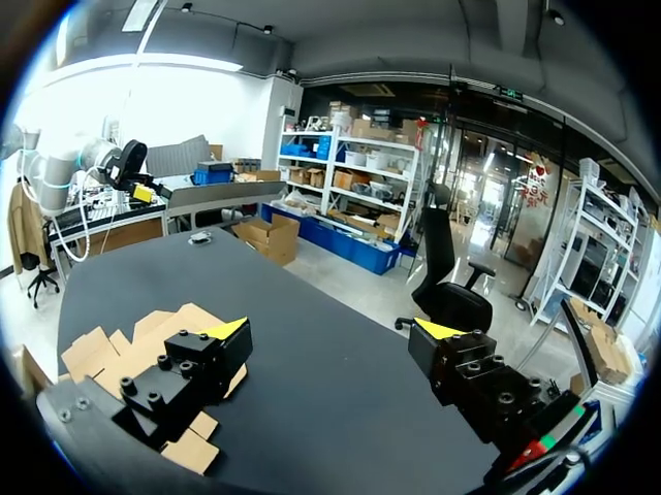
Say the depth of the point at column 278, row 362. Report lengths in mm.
roughly 337mm
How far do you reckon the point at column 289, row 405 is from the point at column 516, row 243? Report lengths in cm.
roughly 482.6cm
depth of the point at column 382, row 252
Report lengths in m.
roughly 2.213m
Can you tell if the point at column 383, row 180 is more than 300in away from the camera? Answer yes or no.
no
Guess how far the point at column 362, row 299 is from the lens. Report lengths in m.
roughly 1.847m
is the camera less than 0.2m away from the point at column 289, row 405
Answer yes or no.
no
